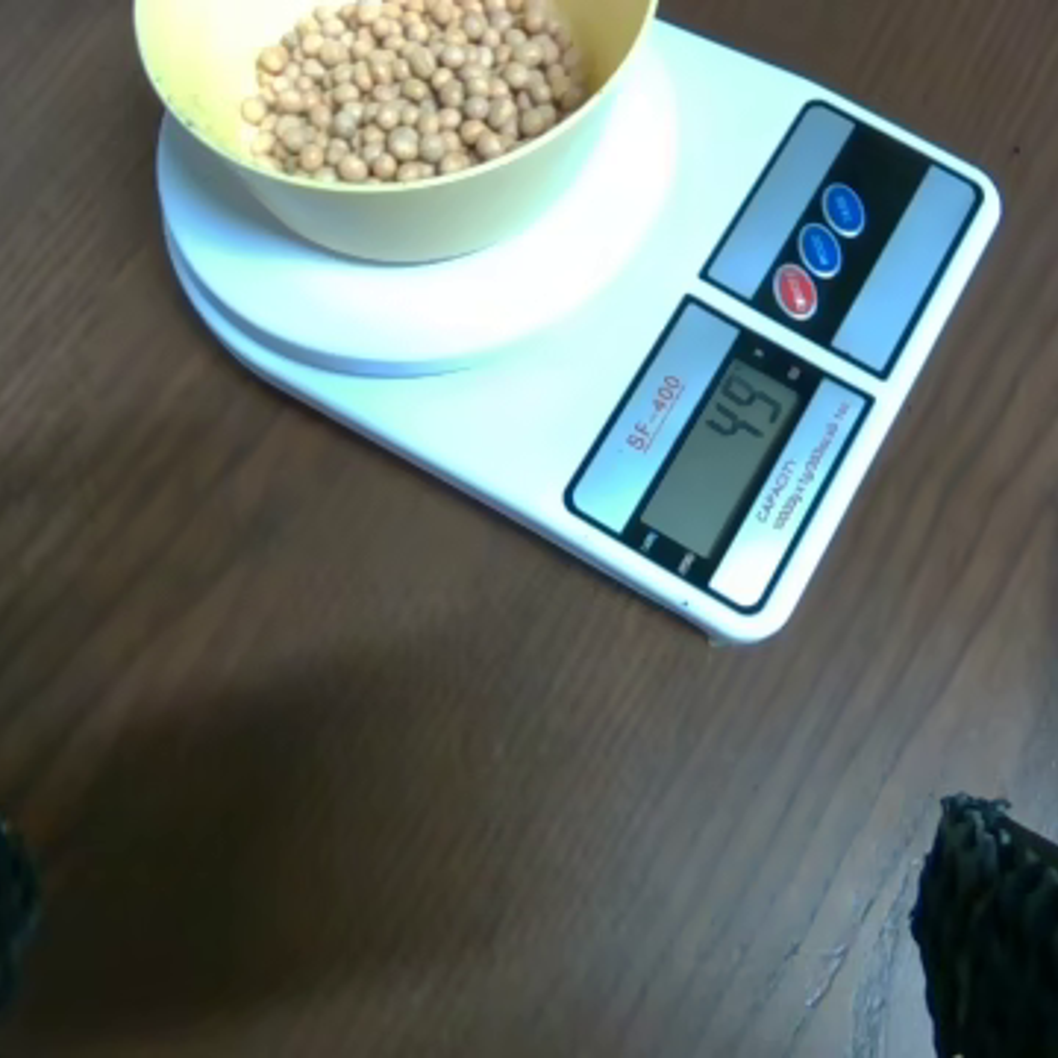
Before I do anything, I need to know how wide the display is. Answer: About 2.0 centimeters
The pale yellow bowl is how far from the camera? Answer: About 21.4 centimeters
What's the depth of the scale in this frame? Answer: About 24.7 centimeters
How far is the display from me, looking through this camera? Answer: About 24.3 centimeters
